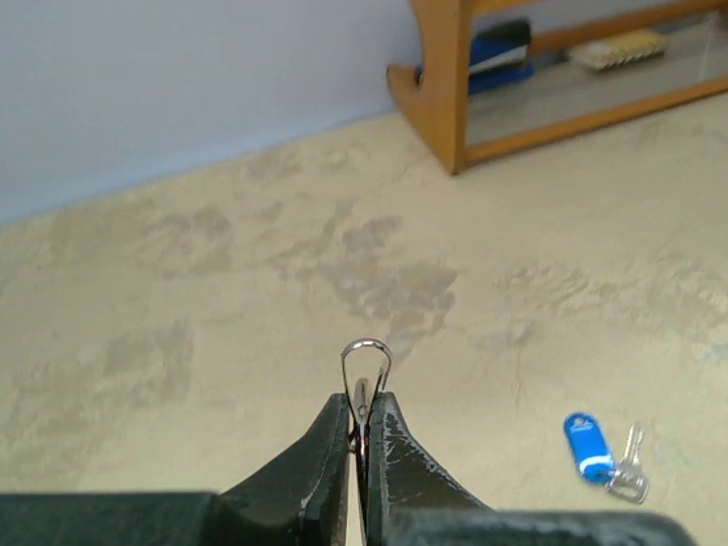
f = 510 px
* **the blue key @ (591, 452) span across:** 0.022 m.
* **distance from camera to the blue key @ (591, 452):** 0.319 m.
